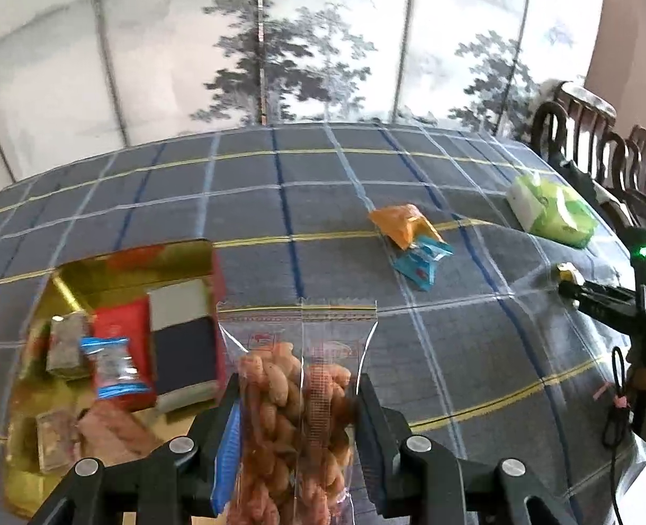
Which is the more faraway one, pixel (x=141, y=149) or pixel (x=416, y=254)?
pixel (x=141, y=149)
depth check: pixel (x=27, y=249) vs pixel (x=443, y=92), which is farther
pixel (x=443, y=92)
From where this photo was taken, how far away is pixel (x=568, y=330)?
approx. 28.7 cm
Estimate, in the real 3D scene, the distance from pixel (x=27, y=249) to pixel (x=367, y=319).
approx. 49.7 cm
